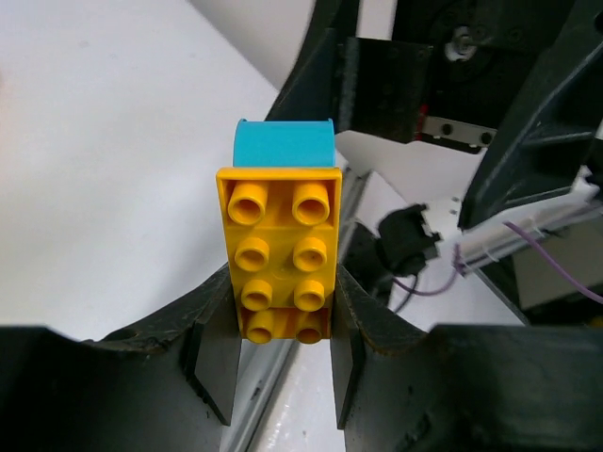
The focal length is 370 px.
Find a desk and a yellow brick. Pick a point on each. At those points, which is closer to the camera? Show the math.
Desk: pixel (93, 140), depth ≈ 42.2 cm
Yellow brick: pixel (282, 255), depth ≈ 11.2 cm
Compare the depths: 11.2 < 42.2
Closer: yellow brick
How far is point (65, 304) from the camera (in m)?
0.324
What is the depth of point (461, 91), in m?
0.189
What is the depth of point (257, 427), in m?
0.384
